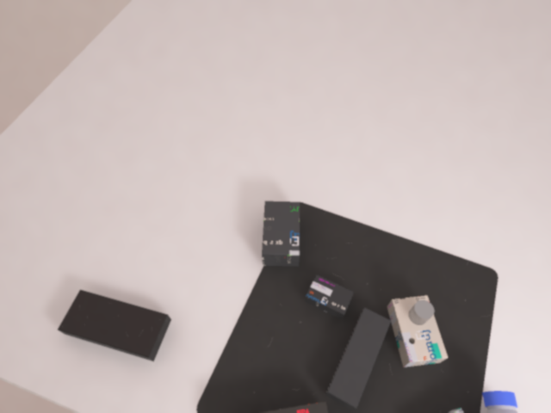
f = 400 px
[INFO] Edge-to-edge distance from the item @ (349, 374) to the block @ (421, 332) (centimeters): 0.7
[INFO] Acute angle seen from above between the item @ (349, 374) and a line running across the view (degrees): 61
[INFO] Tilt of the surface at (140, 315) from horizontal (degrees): 0
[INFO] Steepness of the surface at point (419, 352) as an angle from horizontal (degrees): 0
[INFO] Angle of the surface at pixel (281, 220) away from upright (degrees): 90
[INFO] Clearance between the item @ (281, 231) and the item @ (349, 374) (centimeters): 9.7
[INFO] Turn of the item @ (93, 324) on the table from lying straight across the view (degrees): 16
